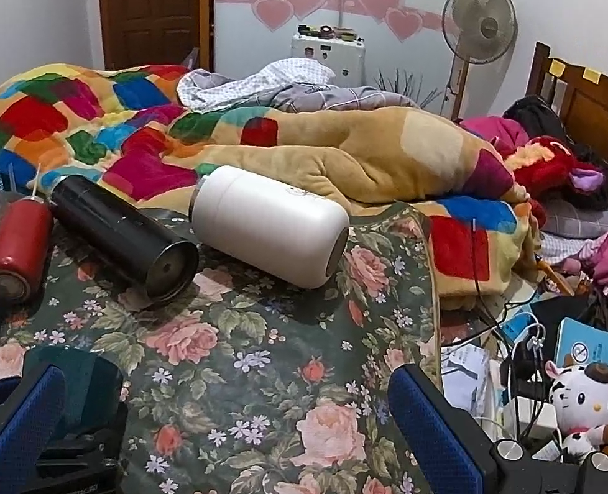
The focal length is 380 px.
### Give the depth of the colourful quilt at pixel <124, 123> relative to the camera. Give it in inches. A rough figure will do. Answer in a sentence.
The z-distance from the camera to the colourful quilt at pixel <124, 123> is 34 in.

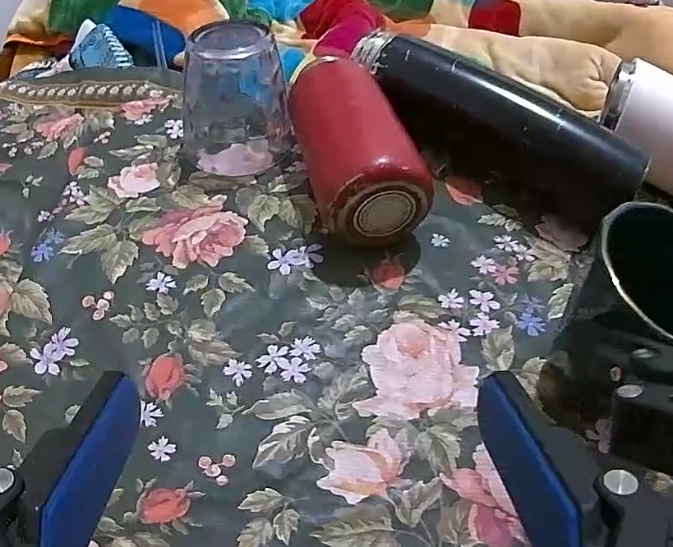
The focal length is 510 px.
### Give the depth of the floral-clothed table at pixel <62, 291> relative to the camera. Give it in inches. A rough figure will do. Answer in a sentence.
The z-distance from the camera to the floral-clothed table at pixel <62, 291> is 10 in.

